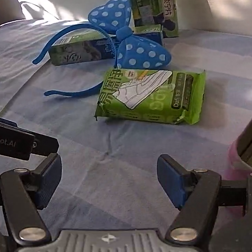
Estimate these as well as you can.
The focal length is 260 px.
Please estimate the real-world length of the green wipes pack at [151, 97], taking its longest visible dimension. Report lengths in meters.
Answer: 0.129 m
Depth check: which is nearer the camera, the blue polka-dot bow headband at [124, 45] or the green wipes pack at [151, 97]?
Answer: The green wipes pack
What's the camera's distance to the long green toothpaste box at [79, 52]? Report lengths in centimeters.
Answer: 43.8 cm
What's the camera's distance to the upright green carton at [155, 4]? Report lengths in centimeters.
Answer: 42.1 cm
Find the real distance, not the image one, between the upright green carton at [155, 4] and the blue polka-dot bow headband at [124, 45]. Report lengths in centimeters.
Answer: 10.6 cm
